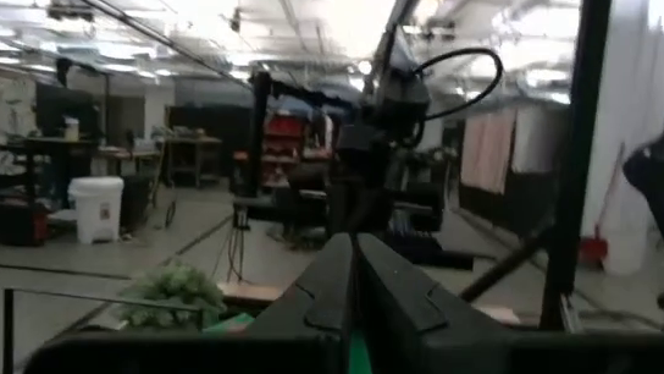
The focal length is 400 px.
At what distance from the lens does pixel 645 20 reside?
11.803 feet

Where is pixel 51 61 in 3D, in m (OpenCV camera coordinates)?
(-3.634, -1.623, 4.926)

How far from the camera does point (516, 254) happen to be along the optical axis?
2.305 feet

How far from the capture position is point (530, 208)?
4698 millimetres

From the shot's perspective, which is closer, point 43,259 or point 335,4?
point 43,259

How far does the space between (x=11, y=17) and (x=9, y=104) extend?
1063 millimetres

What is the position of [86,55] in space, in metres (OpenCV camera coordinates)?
(-3.220, -1.717, 4.992)

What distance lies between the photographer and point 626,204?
154.00 inches

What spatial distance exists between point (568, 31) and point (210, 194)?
507.8 centimetres

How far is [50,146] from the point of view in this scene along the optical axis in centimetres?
374.1

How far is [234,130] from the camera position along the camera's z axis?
18.126 feet

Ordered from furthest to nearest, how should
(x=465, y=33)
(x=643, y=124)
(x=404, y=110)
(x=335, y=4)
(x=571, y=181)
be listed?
(x=465, y=33) → (x=335, y=4) → (x=643, y=124) → (x=571, y=181) → (x=404, y=110)

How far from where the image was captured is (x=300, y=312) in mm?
64

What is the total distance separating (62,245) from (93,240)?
251 mm

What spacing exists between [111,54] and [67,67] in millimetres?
575

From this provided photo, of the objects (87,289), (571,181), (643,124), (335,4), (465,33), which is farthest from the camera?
(465,33)

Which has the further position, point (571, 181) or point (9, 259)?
point (9, 259)

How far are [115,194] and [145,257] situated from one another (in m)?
0.739

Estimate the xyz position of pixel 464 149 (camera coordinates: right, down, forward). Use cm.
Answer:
(197.0, -55.9, 596.6)

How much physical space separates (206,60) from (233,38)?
498 millimetres

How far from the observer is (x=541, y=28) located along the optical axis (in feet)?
15.572

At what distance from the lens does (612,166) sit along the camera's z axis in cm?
388.0

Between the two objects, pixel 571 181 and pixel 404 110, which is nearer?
pixel 404 110
